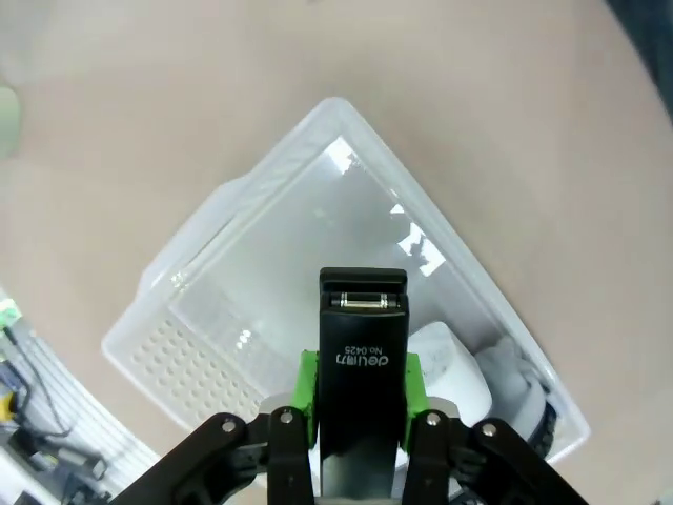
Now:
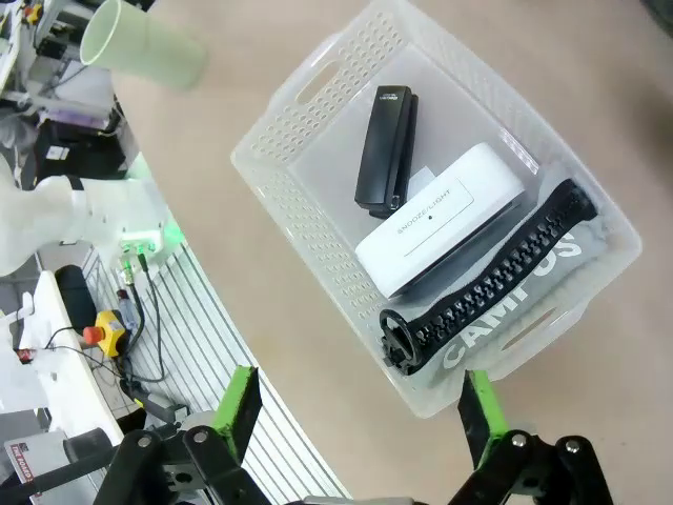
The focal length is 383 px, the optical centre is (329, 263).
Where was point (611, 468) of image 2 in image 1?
out of view
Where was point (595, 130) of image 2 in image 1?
[600, 290]
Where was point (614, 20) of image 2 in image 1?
[653, 159]
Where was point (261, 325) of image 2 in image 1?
hidden
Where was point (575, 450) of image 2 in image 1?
on the gripper
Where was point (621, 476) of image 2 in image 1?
out of view
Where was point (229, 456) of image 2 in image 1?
on the gripper
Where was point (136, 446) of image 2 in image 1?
on the gripper
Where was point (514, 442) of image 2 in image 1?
on the gripper
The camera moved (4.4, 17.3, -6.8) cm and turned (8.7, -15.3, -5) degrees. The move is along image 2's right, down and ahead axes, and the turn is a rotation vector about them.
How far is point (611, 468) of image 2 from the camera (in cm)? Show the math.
Match in image 1: out of view, so can't triangulate
Estimated depth ≈ 26.0 cm
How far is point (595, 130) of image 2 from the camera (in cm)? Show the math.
Match in image 1: (600, 290)
Lens distortion: too large to triangulate
Estimated depth ≈ 23.5 cm
